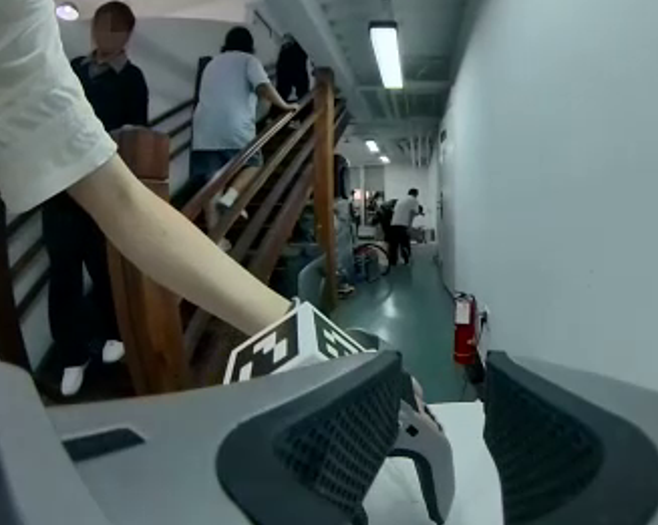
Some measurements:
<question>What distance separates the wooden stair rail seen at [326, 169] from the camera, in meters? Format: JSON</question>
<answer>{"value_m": 2.701}</answer>
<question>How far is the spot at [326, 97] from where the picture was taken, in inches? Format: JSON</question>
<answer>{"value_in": 101.2}</answer>
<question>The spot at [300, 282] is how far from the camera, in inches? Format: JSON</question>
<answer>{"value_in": 90.0}</answer>
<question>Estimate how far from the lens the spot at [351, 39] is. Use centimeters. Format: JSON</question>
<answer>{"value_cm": 233.8}</answer>
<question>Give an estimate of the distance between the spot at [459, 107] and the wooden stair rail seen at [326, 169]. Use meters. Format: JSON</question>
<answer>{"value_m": 1.282}</answer>
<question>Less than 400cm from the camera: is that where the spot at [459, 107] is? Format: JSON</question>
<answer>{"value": true}</answer>
